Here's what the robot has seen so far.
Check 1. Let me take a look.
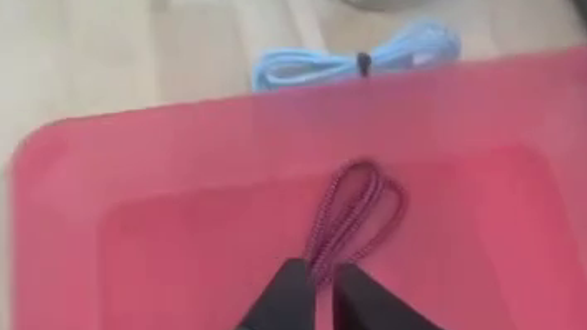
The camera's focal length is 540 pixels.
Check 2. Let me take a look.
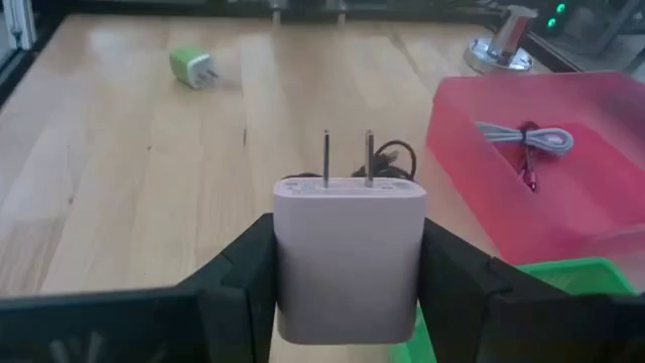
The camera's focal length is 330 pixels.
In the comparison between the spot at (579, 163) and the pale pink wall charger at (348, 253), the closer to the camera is the pale pink wall charger at (348, 253).
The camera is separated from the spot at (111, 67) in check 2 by thirty-nine centimetres.
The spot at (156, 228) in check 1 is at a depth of twenty-six centimetres.
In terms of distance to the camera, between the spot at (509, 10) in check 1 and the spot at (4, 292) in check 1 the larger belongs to the spot at (509, 10) in check 1.
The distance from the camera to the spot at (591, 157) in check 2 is thirty-seven centimetres.
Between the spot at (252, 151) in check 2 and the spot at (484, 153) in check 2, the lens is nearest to the spot at (484, 153) in check 2.
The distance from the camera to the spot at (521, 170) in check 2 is thirty-three centimetres.
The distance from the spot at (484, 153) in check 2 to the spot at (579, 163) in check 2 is eighteen centimetres.
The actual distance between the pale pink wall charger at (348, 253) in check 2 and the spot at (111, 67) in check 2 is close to forty-three centimetres.
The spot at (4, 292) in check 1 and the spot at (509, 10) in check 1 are thirty-one centimetres apart.
